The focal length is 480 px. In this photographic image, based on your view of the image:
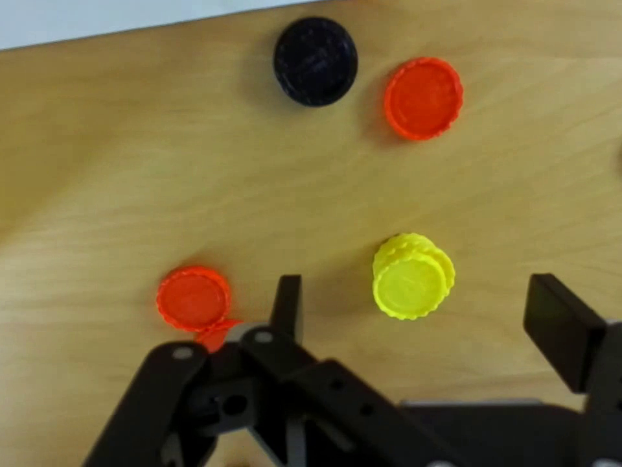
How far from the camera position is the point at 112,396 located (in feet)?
0.778

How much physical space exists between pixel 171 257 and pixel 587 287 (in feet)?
0.680

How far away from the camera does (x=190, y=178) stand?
19.5 centimetres

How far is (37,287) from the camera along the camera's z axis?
20.8cm

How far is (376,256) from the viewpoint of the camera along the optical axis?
0.706 ft

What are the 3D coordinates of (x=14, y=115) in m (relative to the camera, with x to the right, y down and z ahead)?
(-0.108, -0.043, 0.179)

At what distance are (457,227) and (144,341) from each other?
0.511 ft

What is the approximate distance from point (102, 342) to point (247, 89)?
0.438 feet

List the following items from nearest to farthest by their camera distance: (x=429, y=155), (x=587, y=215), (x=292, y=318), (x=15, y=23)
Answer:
(x=292, y=318)
(x=15, y=23)
(x=429, y=155)
(x=587, y=215)

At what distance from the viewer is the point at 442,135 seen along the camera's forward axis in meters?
0.199

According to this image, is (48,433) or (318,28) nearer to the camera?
(318,28)

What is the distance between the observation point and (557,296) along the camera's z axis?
13.7cm

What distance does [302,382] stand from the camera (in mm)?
93

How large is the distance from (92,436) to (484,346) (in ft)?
0.685

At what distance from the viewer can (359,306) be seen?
23.1 cm

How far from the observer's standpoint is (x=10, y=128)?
180 millimetres

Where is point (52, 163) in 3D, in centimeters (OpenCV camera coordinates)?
(-9.9, -2.7, 18.7)

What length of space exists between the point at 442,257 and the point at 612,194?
9.1 cm

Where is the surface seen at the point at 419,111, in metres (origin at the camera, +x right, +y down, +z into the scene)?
(0.043, -0.049, 0.188)

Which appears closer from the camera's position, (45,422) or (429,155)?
(429,155)

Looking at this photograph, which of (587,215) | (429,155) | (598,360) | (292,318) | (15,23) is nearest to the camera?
(598,360)

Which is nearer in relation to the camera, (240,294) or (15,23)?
(15,23)
